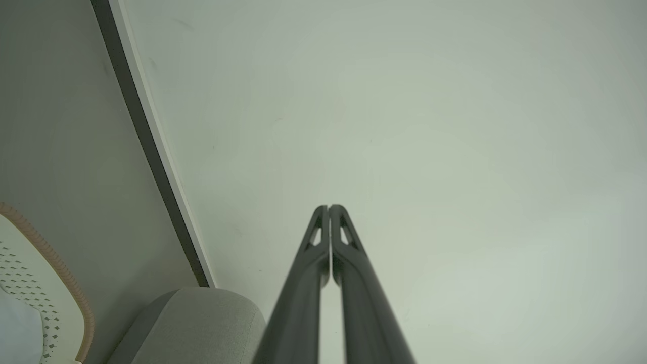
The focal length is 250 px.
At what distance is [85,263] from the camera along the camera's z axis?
1.609ft

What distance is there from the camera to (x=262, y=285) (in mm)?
926

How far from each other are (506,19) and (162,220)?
39.41 inches

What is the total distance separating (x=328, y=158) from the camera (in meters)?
0.658

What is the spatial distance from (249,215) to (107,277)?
1.199 feet

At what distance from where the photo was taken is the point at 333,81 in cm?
56.2

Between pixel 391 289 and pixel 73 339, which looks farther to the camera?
pixel 391 289

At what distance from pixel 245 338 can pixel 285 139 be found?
1.632 ft

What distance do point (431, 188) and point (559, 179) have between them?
1.162 ft

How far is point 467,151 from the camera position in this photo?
639 millimetres

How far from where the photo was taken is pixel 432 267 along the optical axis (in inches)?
33.48

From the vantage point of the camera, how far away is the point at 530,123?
0.596 metres

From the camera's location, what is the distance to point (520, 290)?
2.947 ft

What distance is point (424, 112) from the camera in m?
0.593

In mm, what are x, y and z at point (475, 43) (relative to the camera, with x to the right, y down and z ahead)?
(326, -320, 516)

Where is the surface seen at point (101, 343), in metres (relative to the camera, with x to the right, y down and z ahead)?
(-0.493, 0.334, 0.519)

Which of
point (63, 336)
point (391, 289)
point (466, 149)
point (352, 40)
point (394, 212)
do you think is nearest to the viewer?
point (63, 336)

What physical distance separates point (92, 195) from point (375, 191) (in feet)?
2.195

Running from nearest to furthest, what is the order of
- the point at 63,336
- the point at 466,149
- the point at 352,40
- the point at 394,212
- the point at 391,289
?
1. the point at 63,336
2. the point at 352,40
3. the point at 466,149
4. the point at 394,212
5. the point at 391,289

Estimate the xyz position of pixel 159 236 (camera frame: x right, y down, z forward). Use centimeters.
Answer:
(-48.8, 13.2, 72.6)

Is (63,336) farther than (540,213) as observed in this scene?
No

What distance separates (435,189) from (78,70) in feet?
2.860

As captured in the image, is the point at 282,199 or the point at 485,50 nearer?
the point at 485,50
